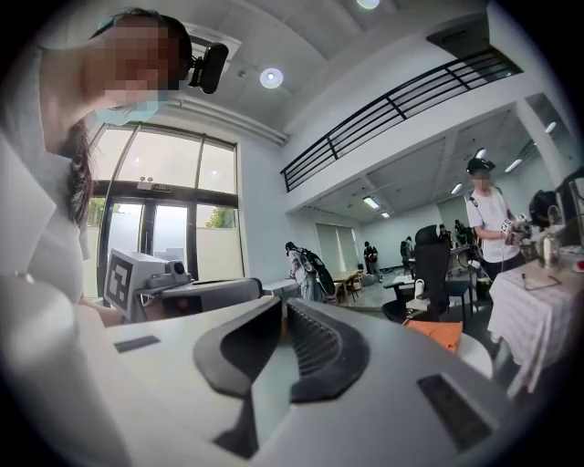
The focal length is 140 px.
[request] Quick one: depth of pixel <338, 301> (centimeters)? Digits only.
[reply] 342
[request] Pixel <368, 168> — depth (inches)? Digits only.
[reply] 81
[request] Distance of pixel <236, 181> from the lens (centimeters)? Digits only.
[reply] 324
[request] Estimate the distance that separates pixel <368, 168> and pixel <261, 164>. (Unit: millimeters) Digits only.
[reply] 2699
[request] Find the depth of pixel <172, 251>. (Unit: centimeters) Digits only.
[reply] 205
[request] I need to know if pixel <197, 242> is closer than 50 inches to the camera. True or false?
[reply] False
